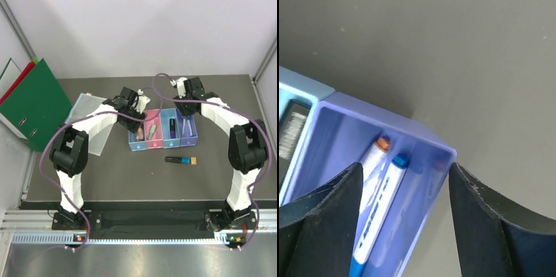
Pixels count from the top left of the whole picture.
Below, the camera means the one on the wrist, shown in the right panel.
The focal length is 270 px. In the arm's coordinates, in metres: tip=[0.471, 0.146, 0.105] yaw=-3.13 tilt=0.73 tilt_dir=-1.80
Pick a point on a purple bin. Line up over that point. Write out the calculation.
Purple bin: at (338, 144)
Going straight down, the gripper lands at: (388, 142)
Gap right in the image ≈ -0.039 m
Gap up in the image ≈ -0.002 m
Image right, in the arm's axes = (cos(yaw), sin(yaw)) = (cos(-3.13), sin(-3.13)) = (-1.000, -0.012)
Image up, in the arm's axes = (-sin(yaw), cos(yaw)) = (0.012, -1.000)
Move = gap right · image right + gap up · image up = -0.039 · (-1.000, -0.012) + (-0.002) · (0.012, -1.000) = (0.039, 0.002) m
New position = tip + move = (0.471, 0.146) + (0.039, 0.002) = (0.510, 0.148) m
Distance to move = √(0.039² + 0.002²) = 0.039 m
Already lined up (within 0.02 m)? 0.039 ≥ 0.02, so no
